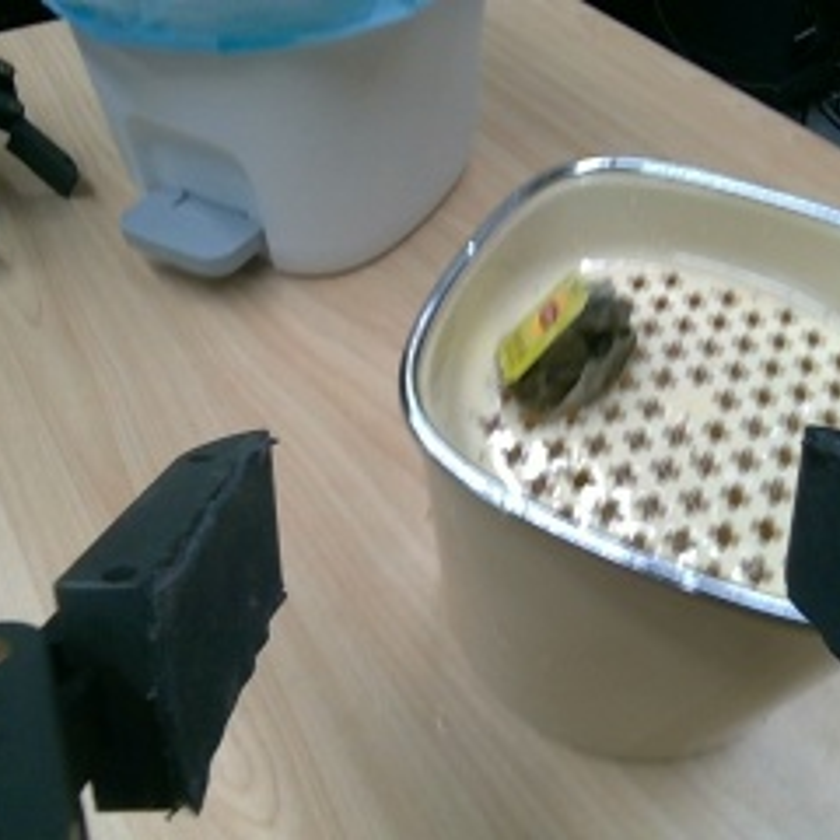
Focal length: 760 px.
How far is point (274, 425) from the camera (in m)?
0.333
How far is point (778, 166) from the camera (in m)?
0.477
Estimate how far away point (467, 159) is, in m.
0.444
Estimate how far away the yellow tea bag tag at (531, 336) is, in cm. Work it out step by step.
True size ≈ 3.3 cm
Endpoints: (501, 367), (585, 283)
Size in the image = √((585 − 501)² + (367 − 283)²) = 119 px
Distance = focal length × true size ÷ size in the image = 760 × 3.3 ÷ 119 = 21.1 cm
